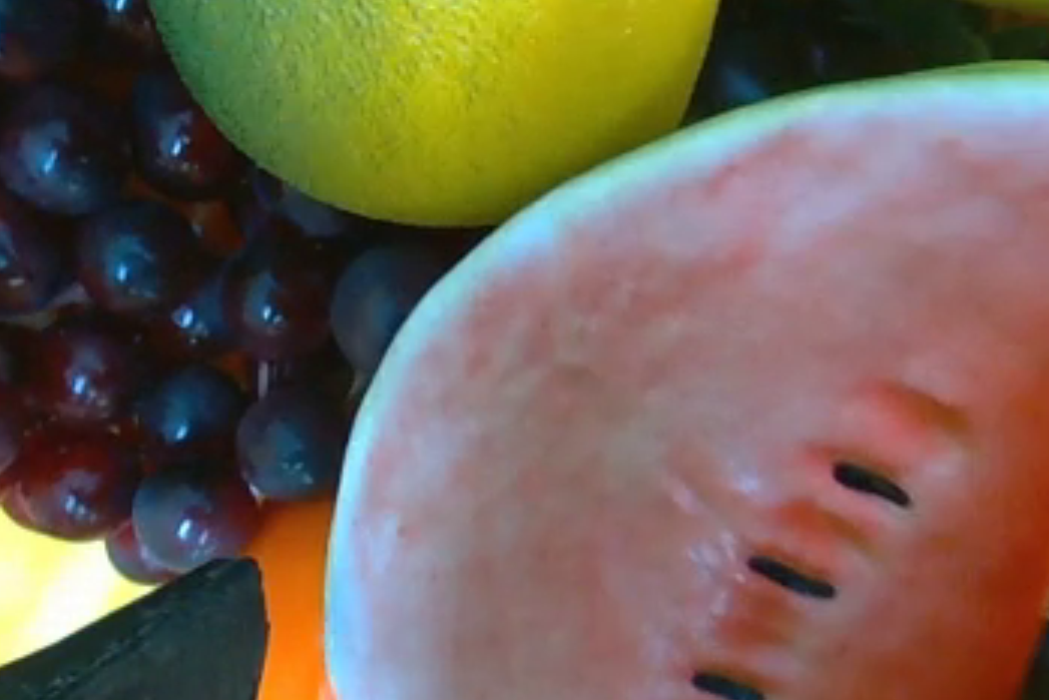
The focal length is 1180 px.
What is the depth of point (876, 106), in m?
0.096
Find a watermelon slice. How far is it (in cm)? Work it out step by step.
Position in the image: (719, 473)
Opposite edges: (352, 450), (1021, 678)
Apparent size = √((1021 − 352)² + (678 − 450)²) = 707 px
Actual size ≈ 7.0 cm
Depth = focal length × actual size ÷ apparent size = 1180 × 7.0 ÷ 707 = 11.7 cm
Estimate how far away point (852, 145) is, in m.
0.096
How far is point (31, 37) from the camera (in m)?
0.158
